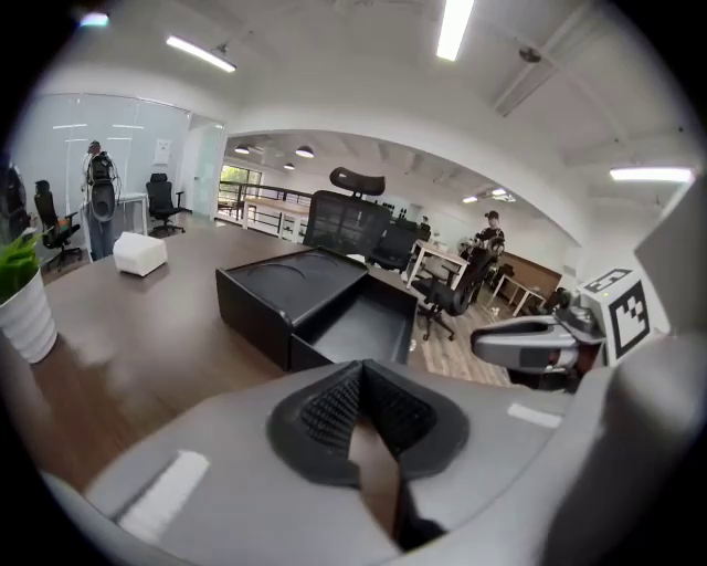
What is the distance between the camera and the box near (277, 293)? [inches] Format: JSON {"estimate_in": 7.6}
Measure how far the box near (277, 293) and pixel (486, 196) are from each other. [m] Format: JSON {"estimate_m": 5.579}
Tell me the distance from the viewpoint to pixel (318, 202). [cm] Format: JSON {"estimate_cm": 98.2}
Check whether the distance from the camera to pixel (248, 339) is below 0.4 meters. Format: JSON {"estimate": true}
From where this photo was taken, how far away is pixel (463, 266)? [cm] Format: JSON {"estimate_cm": 230.5}
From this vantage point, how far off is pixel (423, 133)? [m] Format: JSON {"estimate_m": 1.863}
